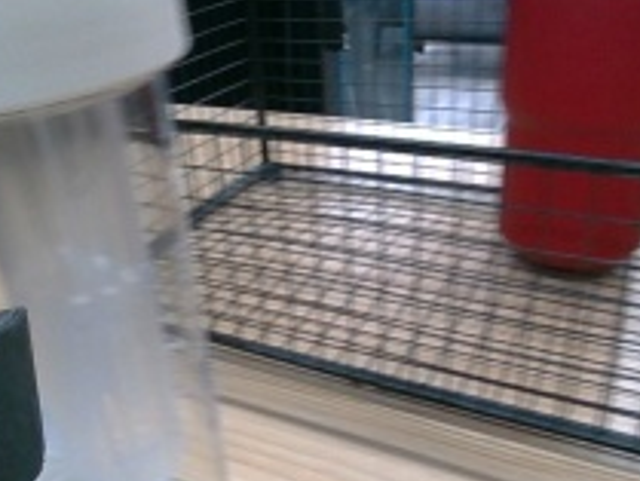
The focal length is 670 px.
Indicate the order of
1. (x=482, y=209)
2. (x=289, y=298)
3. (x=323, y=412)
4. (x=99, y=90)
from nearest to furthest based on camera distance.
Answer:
(x=99, y=90), (x=323, y=412), (x=289, y=298), (x=482, y=209)

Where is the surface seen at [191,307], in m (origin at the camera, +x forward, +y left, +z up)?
(0.151, 0.029, -0.016)

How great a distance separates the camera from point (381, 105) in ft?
6.687

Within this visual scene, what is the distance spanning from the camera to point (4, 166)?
0.353ft

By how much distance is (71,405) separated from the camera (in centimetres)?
13.1

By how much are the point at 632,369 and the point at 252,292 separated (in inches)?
6.91

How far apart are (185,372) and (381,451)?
0.106 meters

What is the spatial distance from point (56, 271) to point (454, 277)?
245 millimetres

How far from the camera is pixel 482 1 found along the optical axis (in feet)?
10.540

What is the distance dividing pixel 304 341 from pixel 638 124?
16.8cm

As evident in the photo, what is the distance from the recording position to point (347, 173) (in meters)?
0.459

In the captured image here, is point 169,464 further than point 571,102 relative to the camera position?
No

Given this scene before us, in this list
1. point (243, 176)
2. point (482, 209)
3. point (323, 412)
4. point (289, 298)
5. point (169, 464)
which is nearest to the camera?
point (169, 464)

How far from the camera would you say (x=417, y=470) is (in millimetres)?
223

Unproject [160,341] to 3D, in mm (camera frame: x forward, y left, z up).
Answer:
(143, 35, -22)

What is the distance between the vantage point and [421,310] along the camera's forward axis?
0.310m

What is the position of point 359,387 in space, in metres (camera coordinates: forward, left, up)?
(0.266, -0.016, -0.060)

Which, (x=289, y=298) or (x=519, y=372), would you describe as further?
(x=289, y=298)

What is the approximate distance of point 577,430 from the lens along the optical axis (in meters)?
0.230

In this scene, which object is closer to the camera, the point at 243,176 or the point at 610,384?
the point at 610,384

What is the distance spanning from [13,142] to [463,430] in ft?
0.614

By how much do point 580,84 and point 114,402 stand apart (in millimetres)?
228

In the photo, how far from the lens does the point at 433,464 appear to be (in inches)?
8.88
